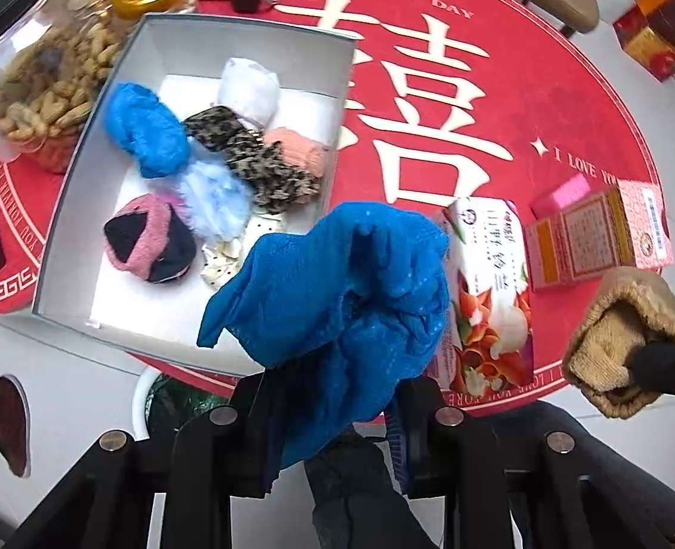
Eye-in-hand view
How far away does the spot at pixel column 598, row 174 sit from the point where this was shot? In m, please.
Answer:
0.421
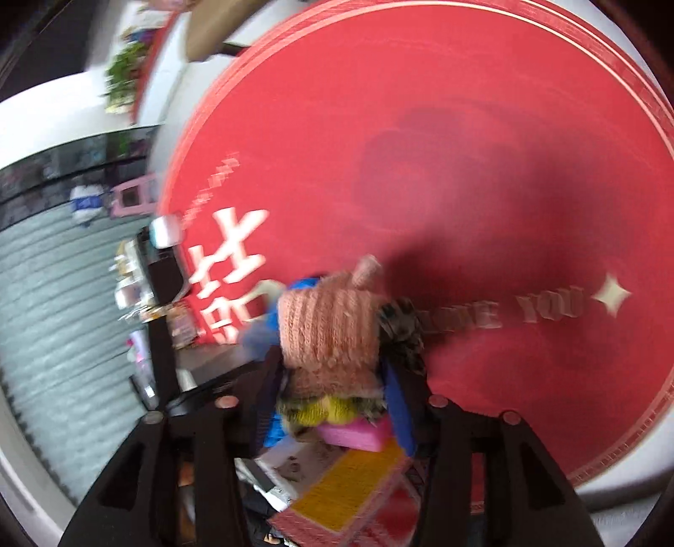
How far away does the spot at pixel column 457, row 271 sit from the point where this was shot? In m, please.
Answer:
0.147
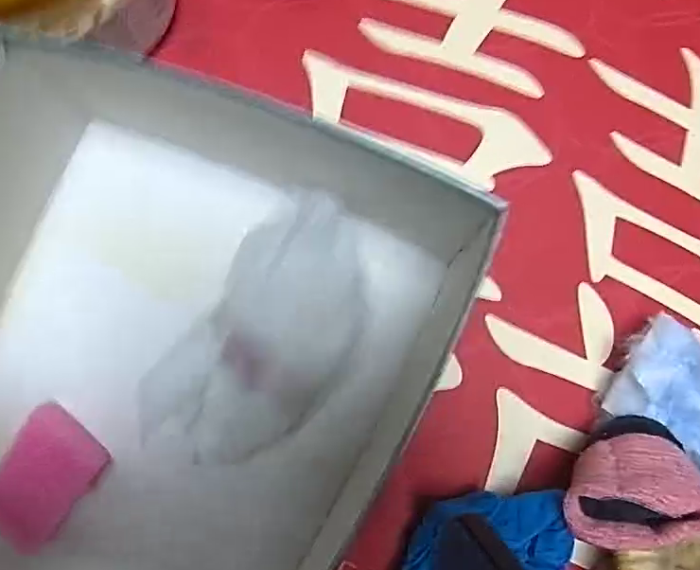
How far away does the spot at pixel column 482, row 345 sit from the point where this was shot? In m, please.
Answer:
0.268
